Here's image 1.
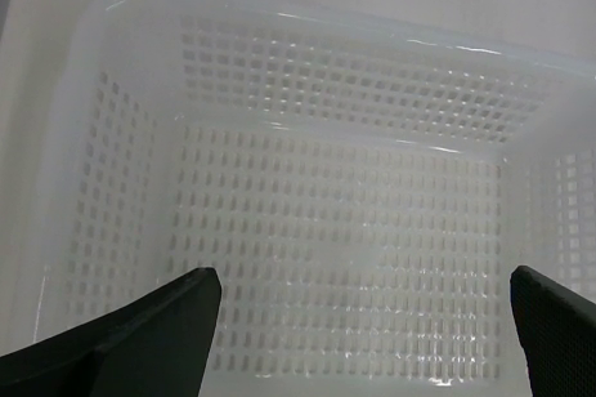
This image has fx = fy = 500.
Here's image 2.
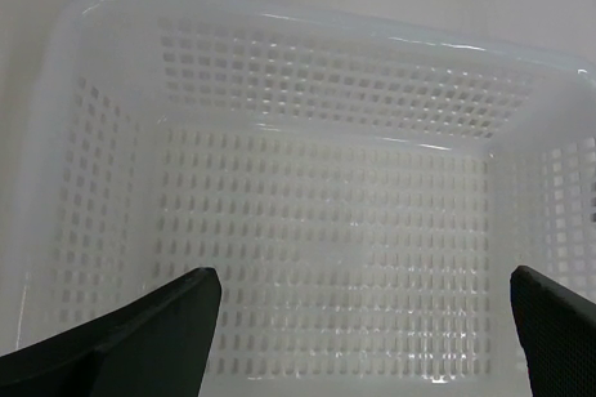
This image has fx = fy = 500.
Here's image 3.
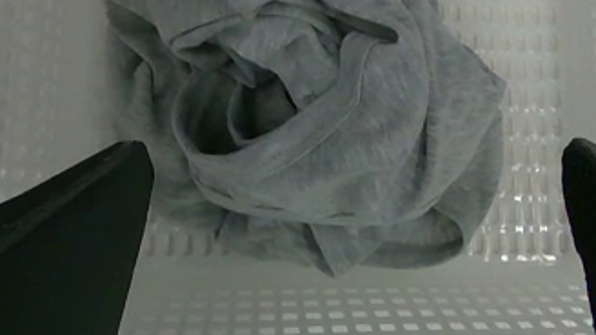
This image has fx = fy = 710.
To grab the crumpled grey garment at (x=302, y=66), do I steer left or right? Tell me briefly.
Going by the photo, left.
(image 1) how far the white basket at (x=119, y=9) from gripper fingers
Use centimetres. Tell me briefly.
I estimate 21.6 cm.
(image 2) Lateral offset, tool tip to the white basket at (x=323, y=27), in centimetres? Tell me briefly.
Something like 2.2 cm left.
